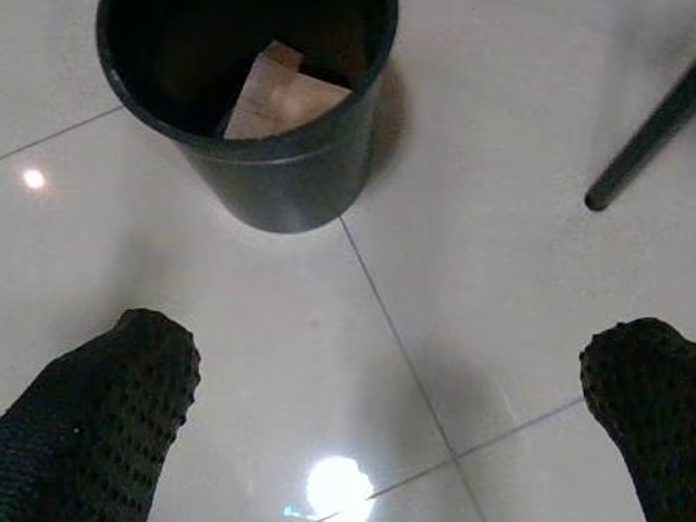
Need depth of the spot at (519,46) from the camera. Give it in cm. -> 75 cm
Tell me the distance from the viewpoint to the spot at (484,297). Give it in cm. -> 68 cm
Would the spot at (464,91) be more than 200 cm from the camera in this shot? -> No
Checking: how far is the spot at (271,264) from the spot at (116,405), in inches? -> 25 in
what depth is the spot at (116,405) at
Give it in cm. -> 8 cm
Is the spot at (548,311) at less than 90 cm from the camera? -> Yes
